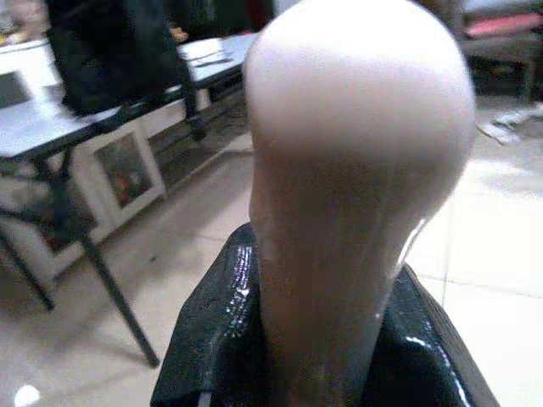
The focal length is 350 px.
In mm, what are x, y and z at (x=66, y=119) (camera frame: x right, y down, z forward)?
(-467, -195, 776)

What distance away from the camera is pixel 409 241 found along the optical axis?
0.202ft

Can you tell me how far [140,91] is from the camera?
2.506 ft

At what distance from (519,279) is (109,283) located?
1.062 meters

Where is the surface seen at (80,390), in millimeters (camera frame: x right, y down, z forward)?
(-496, 476, 884)

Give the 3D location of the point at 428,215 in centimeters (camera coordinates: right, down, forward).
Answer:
(2.8, 0.2, 6.3)

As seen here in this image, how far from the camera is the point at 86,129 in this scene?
675 mm

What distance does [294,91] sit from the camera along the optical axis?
0.185 ft

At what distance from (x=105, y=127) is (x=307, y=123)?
0.735m

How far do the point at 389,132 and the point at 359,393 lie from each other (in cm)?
4.5

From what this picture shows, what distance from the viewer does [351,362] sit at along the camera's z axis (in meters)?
0.057

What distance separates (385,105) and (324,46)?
0.014 meters

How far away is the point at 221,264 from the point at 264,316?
14 millimetres

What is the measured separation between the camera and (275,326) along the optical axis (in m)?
0.058

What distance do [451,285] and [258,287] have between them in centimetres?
105.7

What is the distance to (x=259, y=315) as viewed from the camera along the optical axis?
2.40 inches

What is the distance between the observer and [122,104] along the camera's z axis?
75.8 cm

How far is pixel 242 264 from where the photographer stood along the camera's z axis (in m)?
0.064
